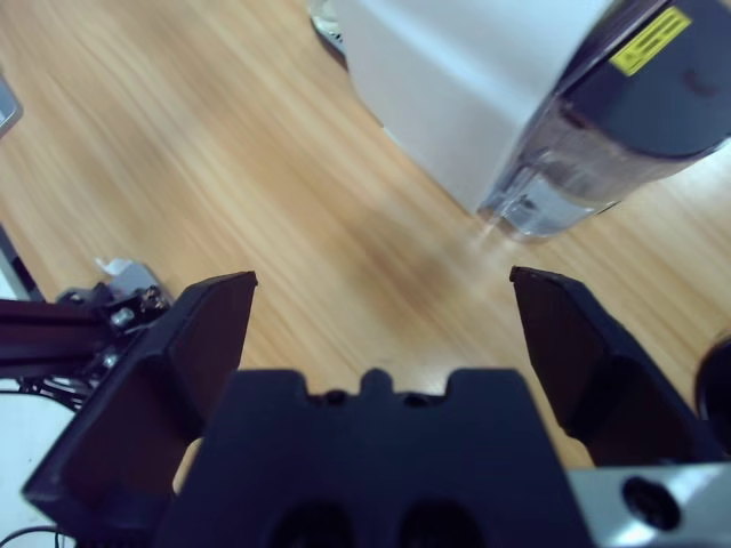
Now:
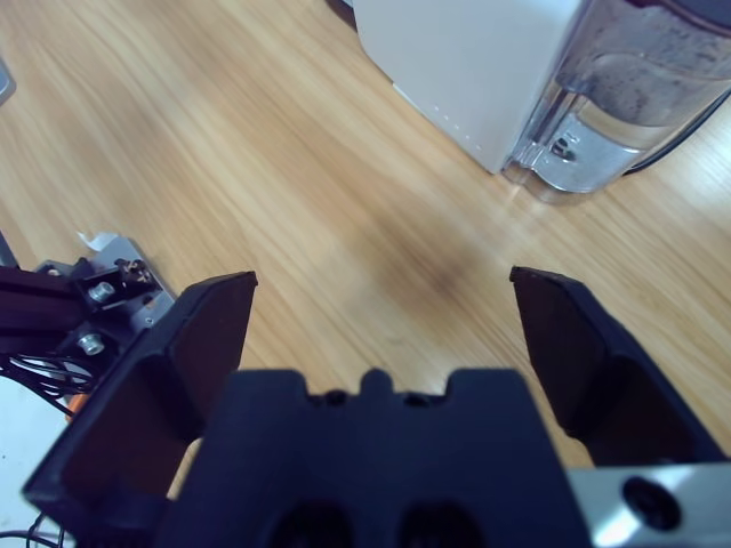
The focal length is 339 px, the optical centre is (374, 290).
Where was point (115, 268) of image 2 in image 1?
[134, 295]
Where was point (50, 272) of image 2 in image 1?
[72, 297]
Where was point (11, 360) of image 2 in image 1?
[45, 381]
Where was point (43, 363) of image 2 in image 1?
[71, 382]
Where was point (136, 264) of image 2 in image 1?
[153, 291]
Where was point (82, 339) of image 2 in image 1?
[107, 360]
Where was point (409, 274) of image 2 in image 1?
[396, 301]
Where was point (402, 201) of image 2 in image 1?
[391, 235]
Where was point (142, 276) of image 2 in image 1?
[158, 302]
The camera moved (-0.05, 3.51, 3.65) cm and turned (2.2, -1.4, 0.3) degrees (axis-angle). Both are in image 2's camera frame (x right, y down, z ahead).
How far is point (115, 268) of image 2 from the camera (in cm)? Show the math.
In image 1: (134, 295)
Lens distortion: small
Corrected for the turn = (134, 295) rotated by (-2.2, 1.4, -0.3) degrees = (146, 309)
Disparity in y = 309 − 268 = 41 px
Pixels from centre = 309 − 290 = 19 px
Depth = (focal length × move down − pixels from centre × move ahead) / disparity = (339 × 3.51 − 19 × 3.65) / 41 = (1189.89 − 69.35) / 41 = 1120.54 / 41 = 27.3 cm
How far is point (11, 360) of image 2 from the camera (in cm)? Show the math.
In image 1: (45, 381)
Lens distortion: too large to triangulate
Depth ≈ 22.6 cm
